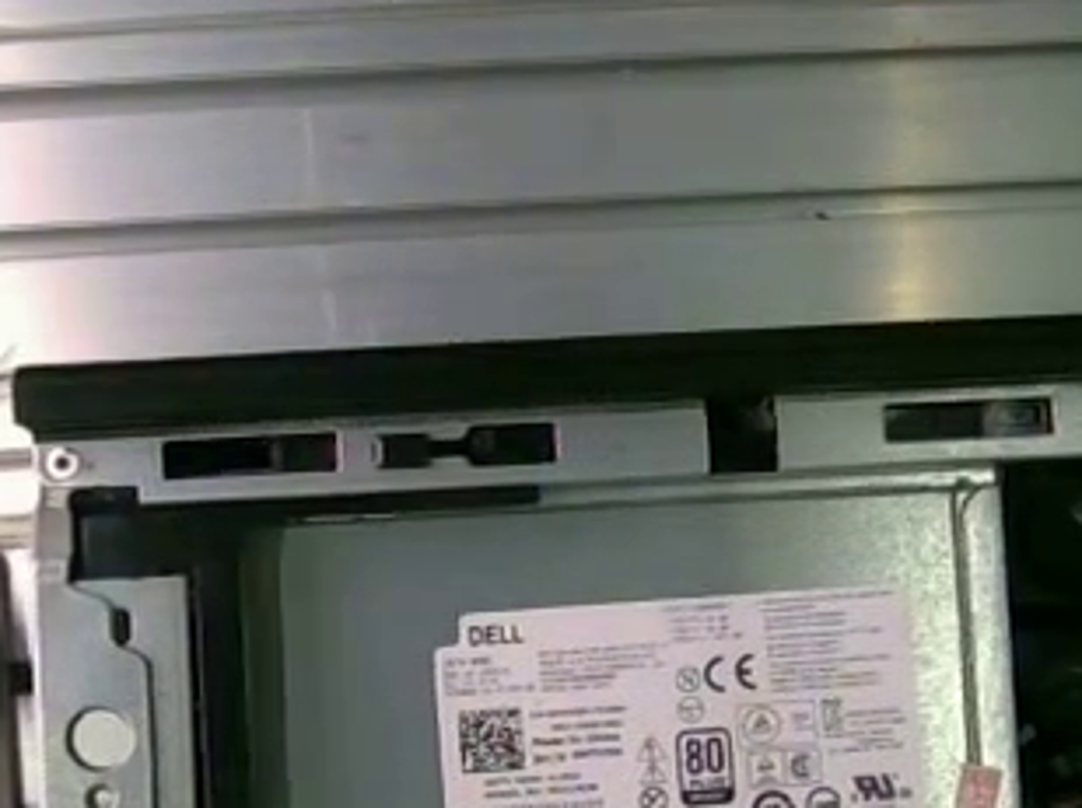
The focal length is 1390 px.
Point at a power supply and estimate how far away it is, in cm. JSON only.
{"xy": [621, 729], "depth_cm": 22.2}
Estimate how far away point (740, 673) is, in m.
0.223
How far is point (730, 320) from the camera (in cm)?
38.6
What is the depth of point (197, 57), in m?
0.386
